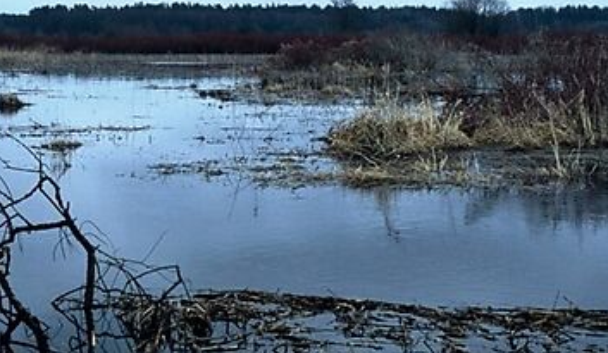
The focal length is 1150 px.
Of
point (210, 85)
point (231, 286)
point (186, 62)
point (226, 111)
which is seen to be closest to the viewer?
point (231, 286)

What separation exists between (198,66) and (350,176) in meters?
41.4

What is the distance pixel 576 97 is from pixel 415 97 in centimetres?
1019

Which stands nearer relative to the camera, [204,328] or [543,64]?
[204,328]

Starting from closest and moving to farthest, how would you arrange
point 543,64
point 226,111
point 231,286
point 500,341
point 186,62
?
point 500,341, point 231,286, point 543,64, point 226,111, point 186,62

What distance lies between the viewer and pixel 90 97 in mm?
32371

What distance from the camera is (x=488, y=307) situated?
26.7ft

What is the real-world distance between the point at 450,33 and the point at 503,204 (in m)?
41.5

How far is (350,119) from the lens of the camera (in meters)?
18.8

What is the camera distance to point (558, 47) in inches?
831

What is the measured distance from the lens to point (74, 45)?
70.6 meters

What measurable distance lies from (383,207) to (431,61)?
2805 centimetres

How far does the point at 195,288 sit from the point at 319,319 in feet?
4.17

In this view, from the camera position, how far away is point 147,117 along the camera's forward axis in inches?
988

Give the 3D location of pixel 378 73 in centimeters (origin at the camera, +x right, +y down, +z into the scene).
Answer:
(253, -353, 3920)

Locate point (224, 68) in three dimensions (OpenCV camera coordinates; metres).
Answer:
(-3.62, -4.96, 52.56)

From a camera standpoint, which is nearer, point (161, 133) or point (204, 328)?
point (204, 328)

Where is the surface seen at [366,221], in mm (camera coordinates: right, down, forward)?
(642, 464, 11846)

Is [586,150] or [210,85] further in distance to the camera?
[210,85]

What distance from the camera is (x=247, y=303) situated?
8.23 meters

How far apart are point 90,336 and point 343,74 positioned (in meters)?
32.2

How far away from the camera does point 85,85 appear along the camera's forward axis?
129 ft

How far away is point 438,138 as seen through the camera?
17.7m
